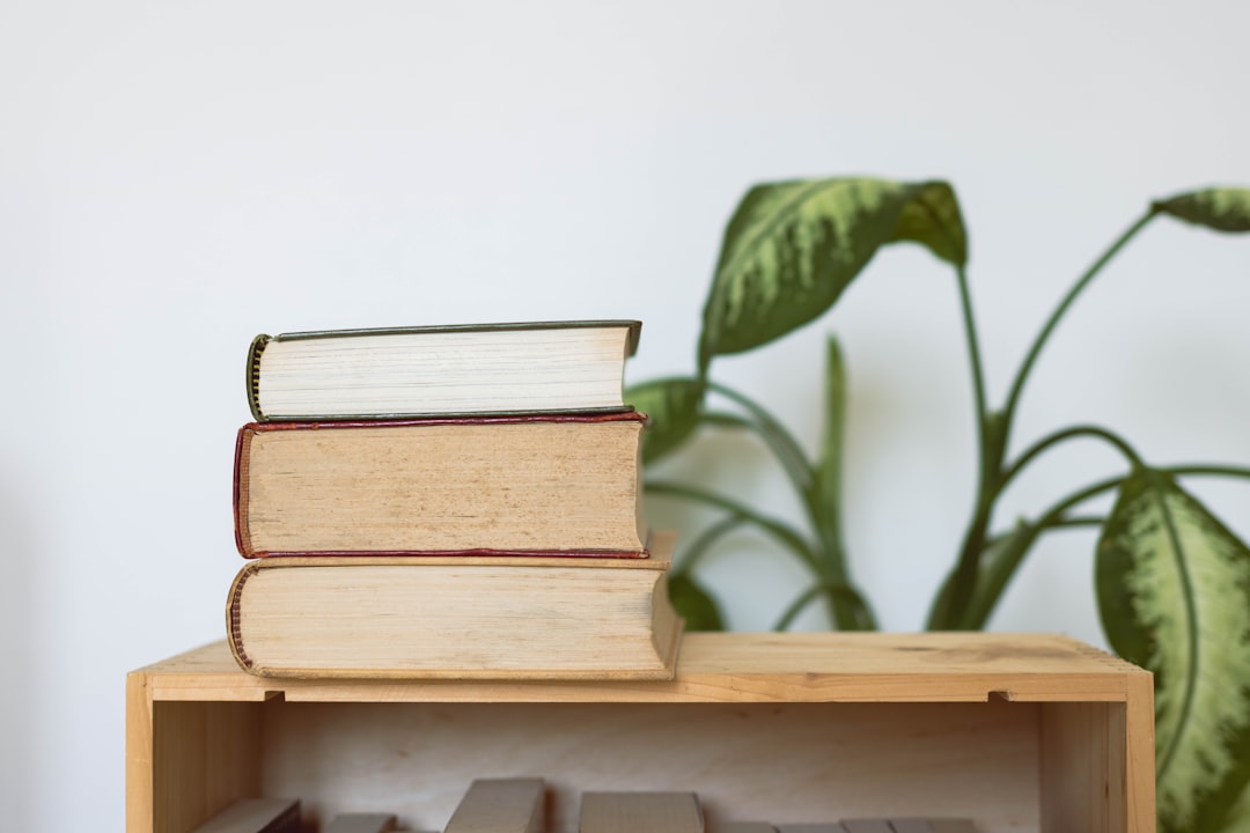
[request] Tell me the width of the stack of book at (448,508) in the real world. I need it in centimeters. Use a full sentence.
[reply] The stack of book at (448,508) is approximately 16.6cm in width.
